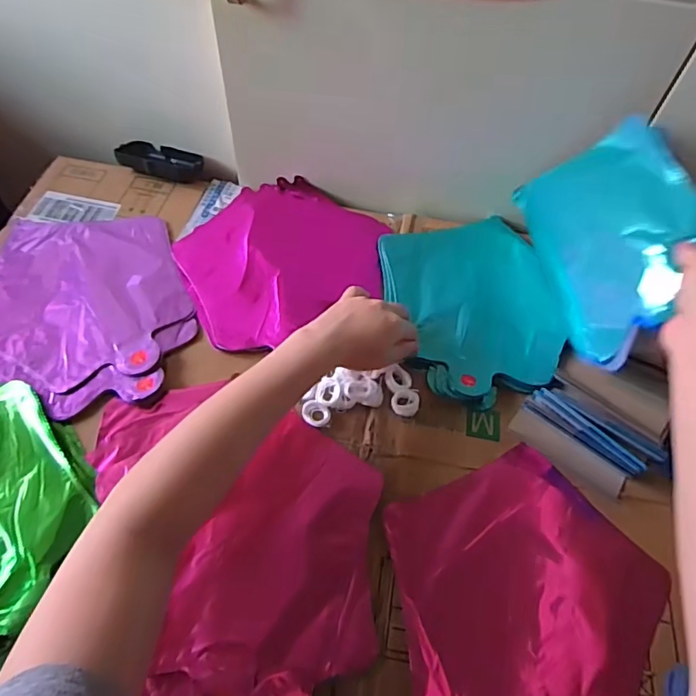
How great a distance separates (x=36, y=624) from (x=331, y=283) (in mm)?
416

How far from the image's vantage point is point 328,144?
2.145ft

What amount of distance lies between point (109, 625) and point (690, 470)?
15.50 inches

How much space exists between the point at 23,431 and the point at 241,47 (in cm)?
45.4

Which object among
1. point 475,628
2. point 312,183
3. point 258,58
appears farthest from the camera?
point 312,183

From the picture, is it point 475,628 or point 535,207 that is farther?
point 535,207

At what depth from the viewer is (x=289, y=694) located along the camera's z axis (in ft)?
1.276

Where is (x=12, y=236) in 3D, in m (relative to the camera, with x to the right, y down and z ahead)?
(-0.405, -0.135, 0.630)

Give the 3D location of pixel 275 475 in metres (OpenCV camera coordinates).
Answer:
(-0.066, 0.116, 0.475)

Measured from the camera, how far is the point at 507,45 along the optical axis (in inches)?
23.59

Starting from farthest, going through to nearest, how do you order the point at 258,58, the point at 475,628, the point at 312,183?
the point at 312,183, the point at 258,58, the point at 475,628

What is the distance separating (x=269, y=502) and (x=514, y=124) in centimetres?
52.2

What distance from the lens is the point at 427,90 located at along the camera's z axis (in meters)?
0.635

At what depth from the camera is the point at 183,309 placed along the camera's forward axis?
571 mm

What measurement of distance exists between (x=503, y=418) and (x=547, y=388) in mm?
53

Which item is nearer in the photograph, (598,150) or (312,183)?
(598,150)

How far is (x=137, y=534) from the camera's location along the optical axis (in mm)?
334

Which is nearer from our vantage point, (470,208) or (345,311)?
(345,311)

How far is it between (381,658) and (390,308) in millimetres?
302

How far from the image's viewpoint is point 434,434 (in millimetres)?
515

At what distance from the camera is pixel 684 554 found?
0.358m

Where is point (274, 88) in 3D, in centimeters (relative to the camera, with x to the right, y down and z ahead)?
(-8.6, -30.1, 60.4)

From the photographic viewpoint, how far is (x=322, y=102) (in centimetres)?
62.7
